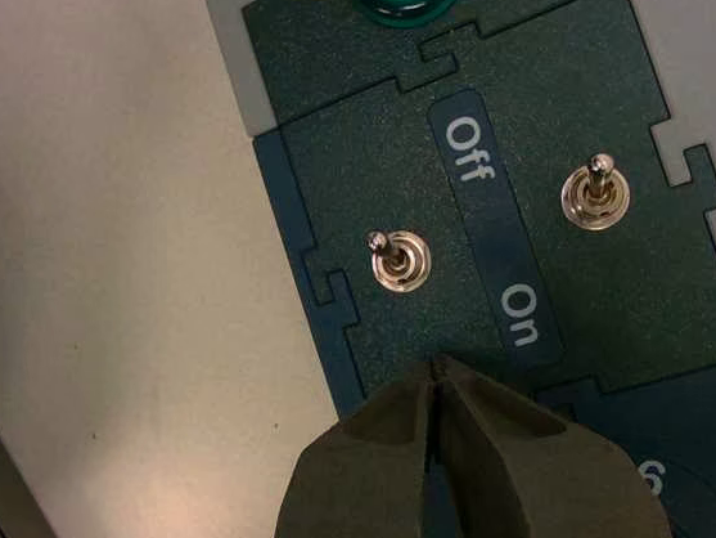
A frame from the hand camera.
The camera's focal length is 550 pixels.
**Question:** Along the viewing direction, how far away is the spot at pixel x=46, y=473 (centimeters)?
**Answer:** 30.5 centimeters

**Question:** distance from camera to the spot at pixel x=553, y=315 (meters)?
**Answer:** 0.140 meters

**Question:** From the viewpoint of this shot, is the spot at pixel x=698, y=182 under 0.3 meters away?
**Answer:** yes

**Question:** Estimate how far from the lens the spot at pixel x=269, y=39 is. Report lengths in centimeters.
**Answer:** 16.2 centimeters

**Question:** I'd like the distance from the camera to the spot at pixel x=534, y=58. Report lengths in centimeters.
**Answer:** 13.9 centimeters

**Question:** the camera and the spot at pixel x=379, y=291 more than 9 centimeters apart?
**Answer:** yes

